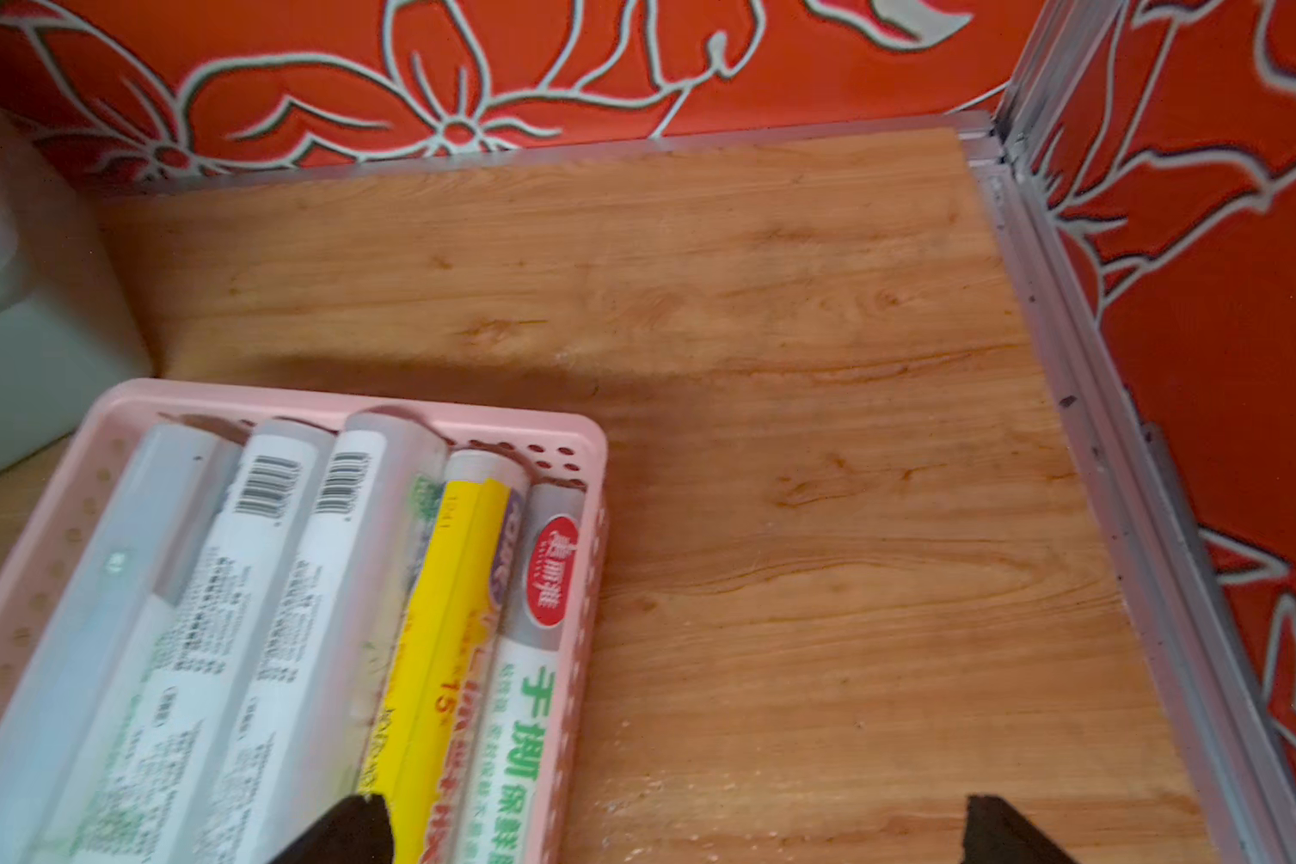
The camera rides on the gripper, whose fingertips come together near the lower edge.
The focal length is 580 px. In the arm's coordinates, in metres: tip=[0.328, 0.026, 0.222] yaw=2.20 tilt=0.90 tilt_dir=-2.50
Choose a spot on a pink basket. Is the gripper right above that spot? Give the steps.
Pink basket: at (555, 442)
Spot straight below the gripper: (697, 808)
Error right in the image ≈ -0.067 m
Error up in the image ≈ 0.148 m
Image right, in the arm's axes = (cos(yaw), sin(yaw)) = (cos(2.20), sin(2.20)) = (-0.589, 0.808)
Image up, in the arm's axes = (-sin(yaw), cos(yaw)) = (-0.808, -0.589)
Move = error right × image right + error up × image up = -0.067 × (-0.589, 0.808) + 0.148 × (-0.808, -0.589) = (-0.080, -0.141) m
New position = tip + move = (0.328, 0.026) + (-0.080, -0.141) = (0.248, -0.115) m
Length of the move = √((-0.080)² + (-0.141)²) = 0.162 m
Lined up (within 0.02 m)? 0.162 ≥ 0.02, so no
